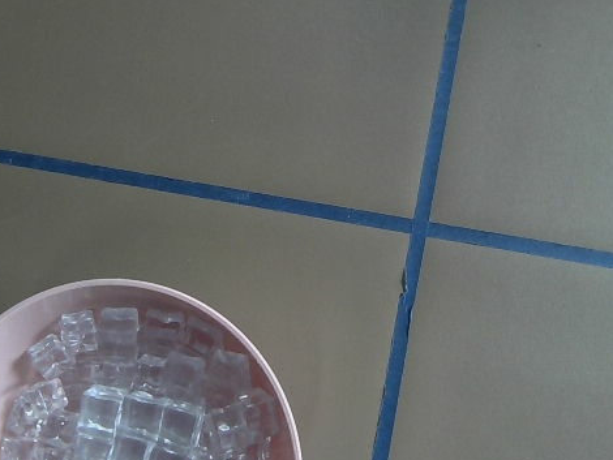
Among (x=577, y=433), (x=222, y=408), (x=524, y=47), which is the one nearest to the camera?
(x=222, y=408)

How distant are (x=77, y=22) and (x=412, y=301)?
307 millimetres

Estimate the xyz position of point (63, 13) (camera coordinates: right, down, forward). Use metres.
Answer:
(-0.175, -0.156, 0.433)

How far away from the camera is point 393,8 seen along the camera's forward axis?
418 millimetres

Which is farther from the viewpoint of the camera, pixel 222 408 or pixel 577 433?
pixel 577 433

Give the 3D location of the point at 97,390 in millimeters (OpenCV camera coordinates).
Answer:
(-123, 94, 350)

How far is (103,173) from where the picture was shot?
1.374 ft

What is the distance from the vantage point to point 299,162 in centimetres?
41.2

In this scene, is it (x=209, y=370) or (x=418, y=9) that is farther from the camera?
(x=418, y=9)

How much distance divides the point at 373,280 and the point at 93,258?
0.193 meters

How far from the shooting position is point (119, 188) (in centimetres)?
41.7

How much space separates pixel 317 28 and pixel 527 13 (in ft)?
0.467

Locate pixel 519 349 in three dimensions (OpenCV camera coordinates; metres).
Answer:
(0.138, 0.078, 0.392)

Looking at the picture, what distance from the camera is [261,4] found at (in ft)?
1.392

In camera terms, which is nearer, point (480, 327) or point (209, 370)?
point (209, 370)

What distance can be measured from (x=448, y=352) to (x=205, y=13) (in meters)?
0.286

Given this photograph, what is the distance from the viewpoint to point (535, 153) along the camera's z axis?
403mm

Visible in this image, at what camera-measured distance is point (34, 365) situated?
35.5 cm

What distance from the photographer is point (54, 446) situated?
1.155 feet

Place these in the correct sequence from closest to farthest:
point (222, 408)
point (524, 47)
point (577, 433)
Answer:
point (222, 408) → point (577, 433) → point (524, 47)

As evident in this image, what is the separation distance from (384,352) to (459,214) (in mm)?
104

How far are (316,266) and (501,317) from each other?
12.5cm

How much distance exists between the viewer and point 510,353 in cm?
39.2
